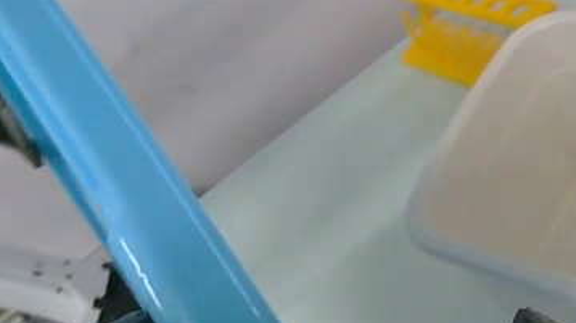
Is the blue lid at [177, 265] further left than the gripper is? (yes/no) yes
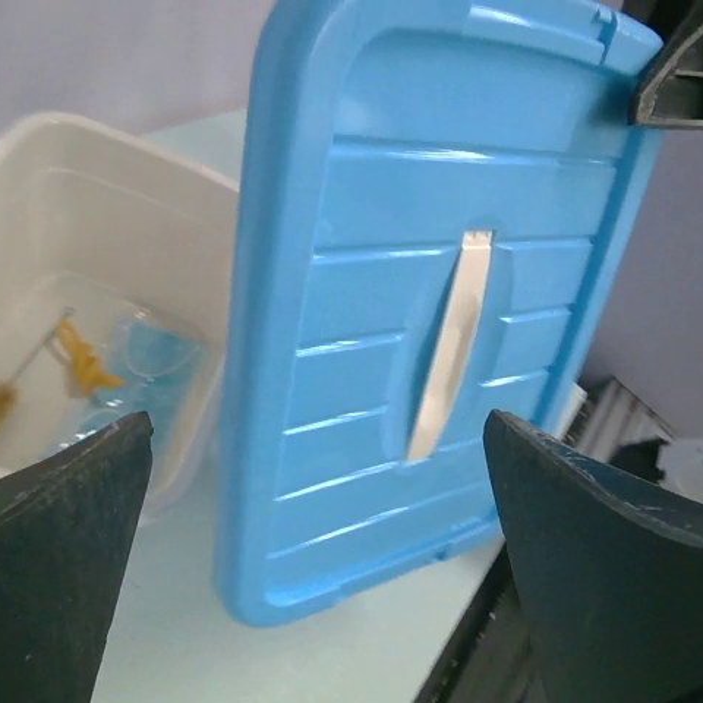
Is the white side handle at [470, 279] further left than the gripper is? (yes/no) no
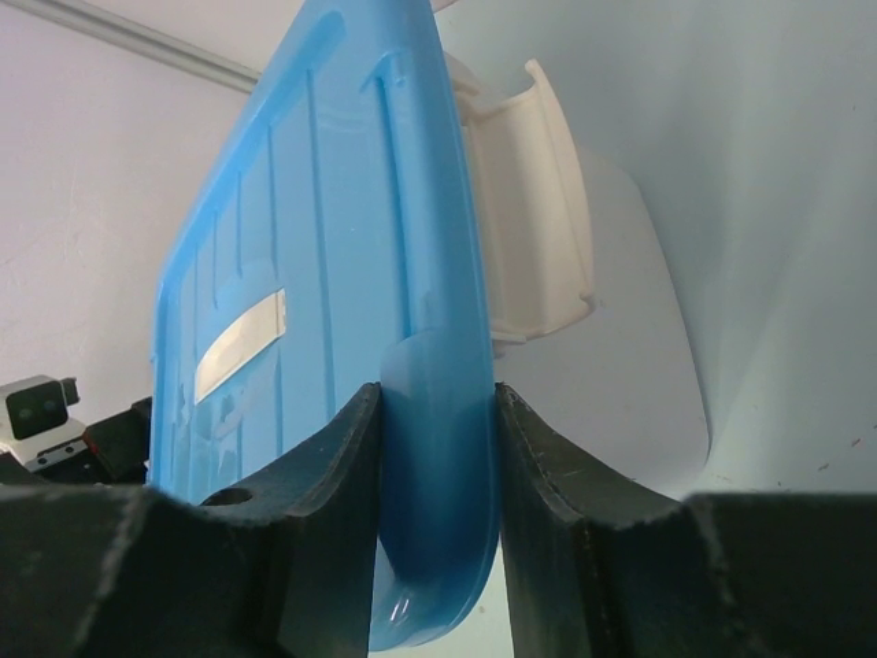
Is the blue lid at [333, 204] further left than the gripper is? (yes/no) yes
